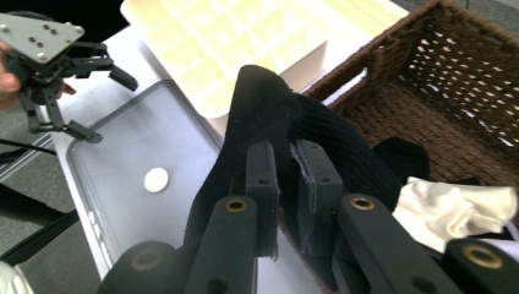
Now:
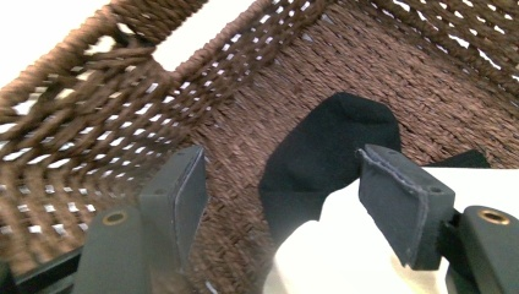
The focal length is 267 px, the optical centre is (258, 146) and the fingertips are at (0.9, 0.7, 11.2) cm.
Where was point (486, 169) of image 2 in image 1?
[480, 189]
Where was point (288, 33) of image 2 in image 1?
[362, 97]
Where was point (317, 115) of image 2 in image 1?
[379, 148]
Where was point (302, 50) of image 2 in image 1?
[369, 108]
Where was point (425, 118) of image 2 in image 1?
[445, 156]
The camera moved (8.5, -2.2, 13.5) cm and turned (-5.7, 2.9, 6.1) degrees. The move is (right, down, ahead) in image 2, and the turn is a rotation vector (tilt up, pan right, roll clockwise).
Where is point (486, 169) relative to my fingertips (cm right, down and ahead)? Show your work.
Same point in image 1: (480, 189)
Lens distortion: small
Without the rotation = (480, 189) rotated by (5.7, -2.9, -6.1) degrees = (458, 139)
Disparity in y = 139 - 169 = -30 px
Pixels from centre = 139 - 146 = -7 px
Depth = (focal length · move down - pixels from centre · move ahead) / disparity = (267 · (-2.2) - (-7) · 13.5) / (-30) = (-587.4 - (-94.5)) / (-30) = -492.9 / (-30) = 16.4 cm
Right of the camera = (x - centre x) · depth / focal length = (486 - 258) · 16.4 / 267 = 14.0 cm
Down from the camera = (y - centre y) · depth / focal length = (169 - 146) · 16.4 / 267 = 1.4 cm
Offset = (right, down, depth) - fingertips = (14.0, 1.4, 16.4) - (0.9, 0.7, 11.2) = (13.1, 0.7, 5.2) cm
Between the fingers? no
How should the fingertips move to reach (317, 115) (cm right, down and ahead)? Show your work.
Same point in image 1: (379, 148)
Lens distortion: small
Without the rotation = (379, 148) rotated by (5.7, -2.9, -6.1) degrees = (362, 110)
Disparity in x = 362 - 317 = 45 px
Pixels from centre = 362 - 258 = 104 px
Depth = (focal length · move right - pixels from centre · move ahead) / disparity = (267 · 8.5 - 104 · 13.5) / 45 = (2269.5 - 1404) / 45 = 865.5 / 45 = 19.2 cm
Right of the camera = (x - centre x) · depth / focal length = (317 - 258) · 19.2 / 267 = 4.2 cm
Down from the camera = (y - centre y) · depth / focal length = (115 - 146) · 19.2 / 267 = -2.2 cm
Offset = (right, down, depth) - fingertips = (4.2, -2.2, 19.2) - (0.9, 0.7, 11.2) = (3.3, -2.9, 8.0) cm
Between the fingers? no
